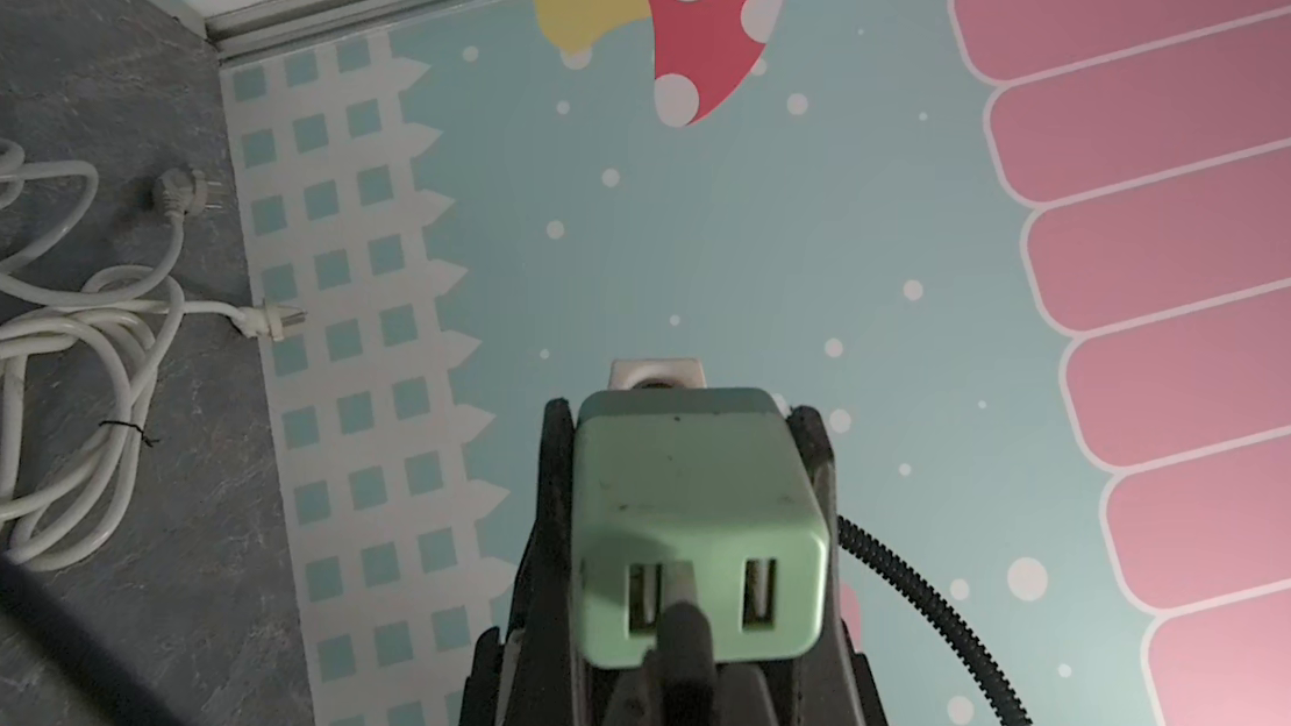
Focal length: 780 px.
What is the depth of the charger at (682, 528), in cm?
12.3
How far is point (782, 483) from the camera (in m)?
0.131
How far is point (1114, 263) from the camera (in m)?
0.638
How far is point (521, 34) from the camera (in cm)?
71.5
